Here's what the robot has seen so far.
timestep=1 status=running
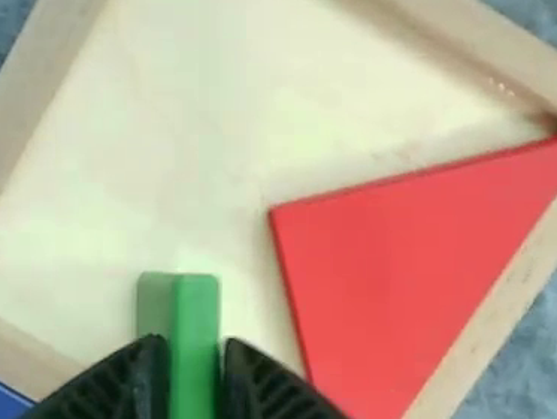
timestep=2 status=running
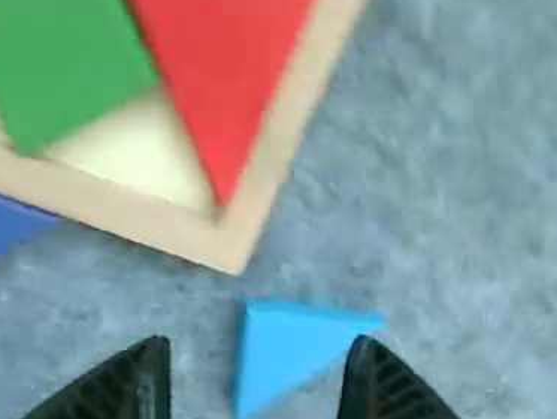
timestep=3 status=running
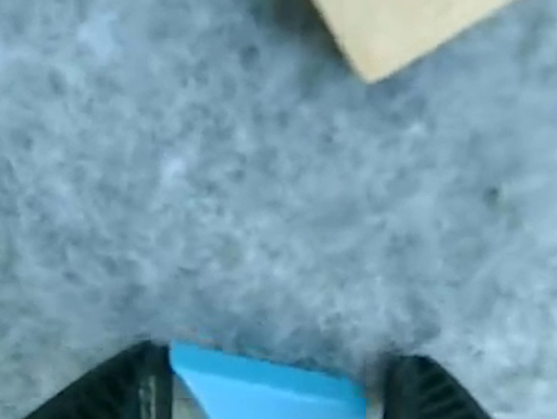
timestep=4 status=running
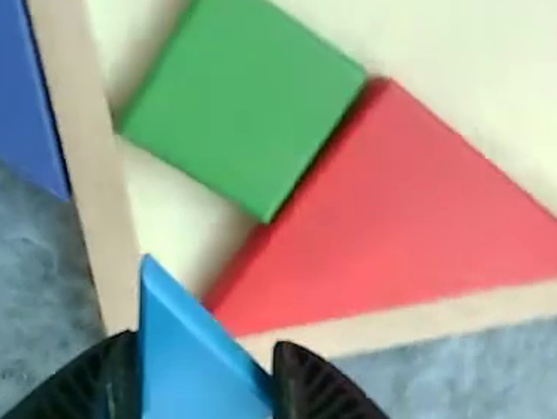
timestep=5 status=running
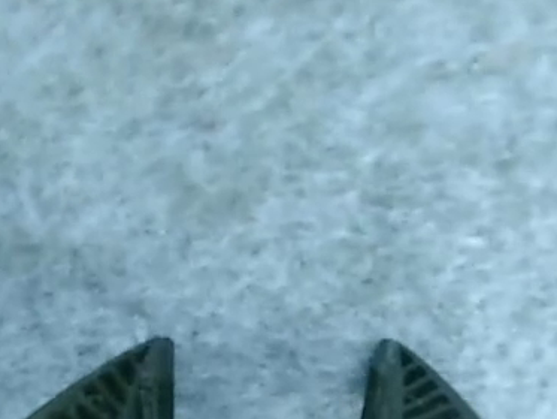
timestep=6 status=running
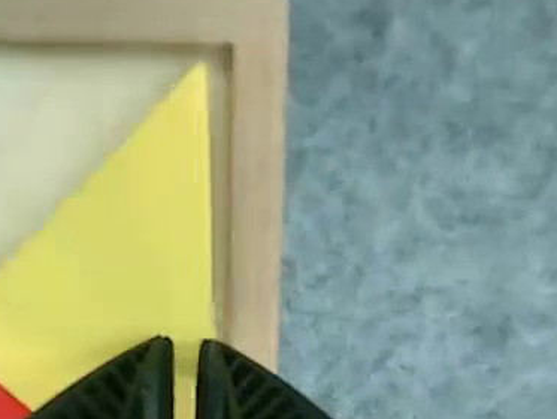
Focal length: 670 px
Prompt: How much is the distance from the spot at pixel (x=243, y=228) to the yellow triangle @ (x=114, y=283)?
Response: 2.8 centimetres

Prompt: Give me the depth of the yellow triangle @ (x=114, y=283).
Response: 12.7 centimetres

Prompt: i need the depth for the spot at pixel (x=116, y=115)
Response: 12.6 centimetres

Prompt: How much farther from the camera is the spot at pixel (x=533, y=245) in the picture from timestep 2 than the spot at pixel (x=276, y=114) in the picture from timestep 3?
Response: 7.3 centimetres

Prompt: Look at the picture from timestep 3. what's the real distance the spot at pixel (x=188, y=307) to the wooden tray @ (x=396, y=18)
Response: 5.5 centimetres

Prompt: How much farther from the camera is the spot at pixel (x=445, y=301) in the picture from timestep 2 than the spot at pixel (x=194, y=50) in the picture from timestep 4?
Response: 4.9 centimetres

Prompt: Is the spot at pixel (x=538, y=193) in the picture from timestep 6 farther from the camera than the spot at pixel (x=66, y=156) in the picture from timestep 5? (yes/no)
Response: yes

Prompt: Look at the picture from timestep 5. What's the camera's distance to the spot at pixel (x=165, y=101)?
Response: 11.8 centimetres

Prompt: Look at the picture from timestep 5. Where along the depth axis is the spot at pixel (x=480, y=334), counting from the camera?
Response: 12.2 centimetres

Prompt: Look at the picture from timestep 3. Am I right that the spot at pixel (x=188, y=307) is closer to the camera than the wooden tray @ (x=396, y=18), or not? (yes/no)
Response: no

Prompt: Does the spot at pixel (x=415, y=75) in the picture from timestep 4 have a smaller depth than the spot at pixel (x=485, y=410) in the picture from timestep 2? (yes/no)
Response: yes

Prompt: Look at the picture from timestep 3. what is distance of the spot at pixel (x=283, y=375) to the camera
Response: 11.1 centimetres

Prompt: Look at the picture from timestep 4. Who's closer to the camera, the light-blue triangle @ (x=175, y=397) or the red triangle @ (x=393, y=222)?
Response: the light-blue triangle

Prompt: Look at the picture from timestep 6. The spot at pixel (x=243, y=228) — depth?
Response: 13.3 centimetres

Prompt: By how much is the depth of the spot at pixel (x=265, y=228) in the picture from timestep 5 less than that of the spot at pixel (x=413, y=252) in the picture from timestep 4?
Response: 3.0 centimetres

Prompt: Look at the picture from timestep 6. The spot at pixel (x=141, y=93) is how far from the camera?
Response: 12.6 centimetres

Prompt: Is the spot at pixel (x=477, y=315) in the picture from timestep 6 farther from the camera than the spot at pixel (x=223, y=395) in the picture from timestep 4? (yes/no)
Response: yes

